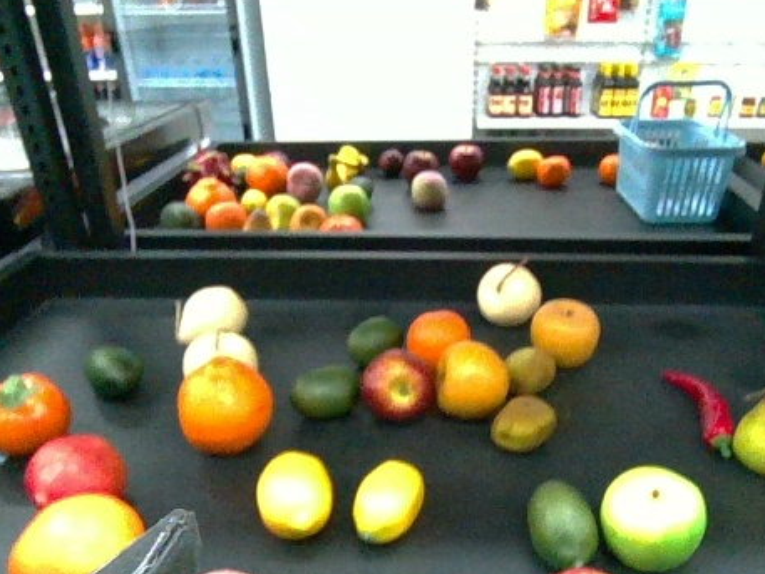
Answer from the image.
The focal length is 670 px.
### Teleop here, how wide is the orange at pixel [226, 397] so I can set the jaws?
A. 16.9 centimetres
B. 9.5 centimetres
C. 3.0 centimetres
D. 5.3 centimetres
B. 9.5 centimetres

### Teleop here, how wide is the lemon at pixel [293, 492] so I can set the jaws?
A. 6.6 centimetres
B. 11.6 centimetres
A. 6.6 centimetres

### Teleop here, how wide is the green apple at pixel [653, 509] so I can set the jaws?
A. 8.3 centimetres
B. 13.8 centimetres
A. 8.3 centimetres

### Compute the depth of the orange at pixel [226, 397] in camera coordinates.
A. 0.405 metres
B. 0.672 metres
B. 0.672 metres

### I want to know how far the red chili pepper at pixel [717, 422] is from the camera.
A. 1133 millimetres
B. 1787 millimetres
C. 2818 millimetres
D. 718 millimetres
D. 718 millimetres

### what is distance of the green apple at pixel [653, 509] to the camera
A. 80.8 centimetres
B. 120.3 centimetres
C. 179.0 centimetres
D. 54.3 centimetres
D. 54.3 centimetres

